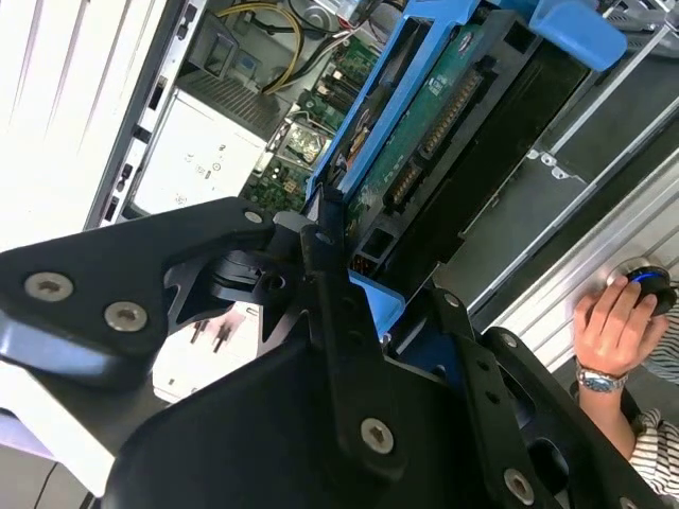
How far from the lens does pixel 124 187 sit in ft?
1.139

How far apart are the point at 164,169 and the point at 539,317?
53.5cm

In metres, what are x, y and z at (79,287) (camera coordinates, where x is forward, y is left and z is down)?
(0.070, 0.044, 0.006)

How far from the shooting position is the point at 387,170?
12.9 cm

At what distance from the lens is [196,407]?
6.5cm

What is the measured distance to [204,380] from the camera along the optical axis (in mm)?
701

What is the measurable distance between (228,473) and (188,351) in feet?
2.165

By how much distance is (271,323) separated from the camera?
11.2 cm

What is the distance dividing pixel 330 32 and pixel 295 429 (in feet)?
1.417

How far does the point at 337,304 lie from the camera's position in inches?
3.58

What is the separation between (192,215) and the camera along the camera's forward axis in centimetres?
10.1

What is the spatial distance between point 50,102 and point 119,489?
56.3 cm

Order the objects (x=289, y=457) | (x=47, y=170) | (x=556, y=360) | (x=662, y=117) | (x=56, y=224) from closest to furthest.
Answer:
1. (x=289, y=457)
2. (x=662, y=117)
3. (x=47, y=170)
4. (x=56, y=224)
5. (x=556, y=360)

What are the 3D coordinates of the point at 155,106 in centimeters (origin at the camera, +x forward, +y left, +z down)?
(31.4, 13.7, -10.9)

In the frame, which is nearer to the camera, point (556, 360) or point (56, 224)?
point (56, 224)

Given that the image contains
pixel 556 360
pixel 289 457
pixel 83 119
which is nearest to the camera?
pixel 289 457

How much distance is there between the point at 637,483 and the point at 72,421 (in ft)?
0.354

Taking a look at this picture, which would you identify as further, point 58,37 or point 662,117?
point 58,37

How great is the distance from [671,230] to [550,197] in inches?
10.76

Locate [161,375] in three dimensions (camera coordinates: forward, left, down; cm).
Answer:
(69.6, 29.4, 20.8)

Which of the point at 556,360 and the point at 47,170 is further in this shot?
the point at 556,360

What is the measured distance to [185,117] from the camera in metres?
0.326

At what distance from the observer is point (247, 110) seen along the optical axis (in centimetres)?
36.5
